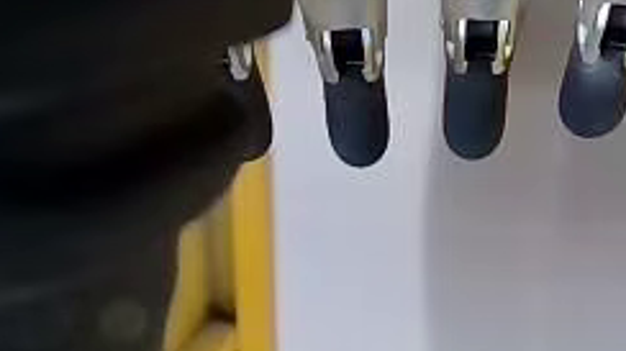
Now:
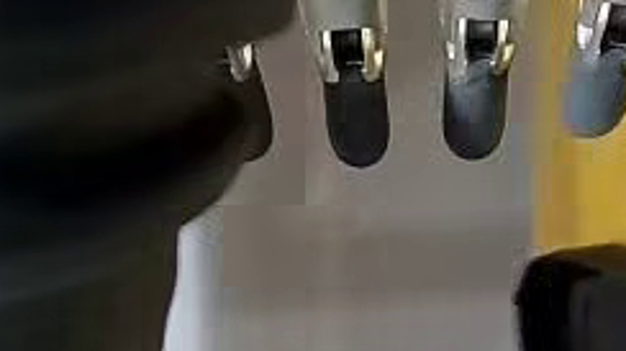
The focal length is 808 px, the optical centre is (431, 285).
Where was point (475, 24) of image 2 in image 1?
on the gripper
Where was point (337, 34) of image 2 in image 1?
on the gripper
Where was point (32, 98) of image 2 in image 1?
on the gripper
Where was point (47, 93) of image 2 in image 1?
on the gripper
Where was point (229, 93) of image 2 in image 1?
on the gripper
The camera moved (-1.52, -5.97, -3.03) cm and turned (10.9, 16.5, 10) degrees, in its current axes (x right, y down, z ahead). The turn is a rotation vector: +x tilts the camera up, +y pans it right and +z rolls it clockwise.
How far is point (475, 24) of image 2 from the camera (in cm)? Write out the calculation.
In image 1: it moves with the camera, so can't triangulate
Estimated depth ≈ 16.5 cm
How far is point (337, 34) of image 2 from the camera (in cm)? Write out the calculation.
In image 1: it moves with the camera, so can't triangulate
Estimated depth ≈ 16.4 cm
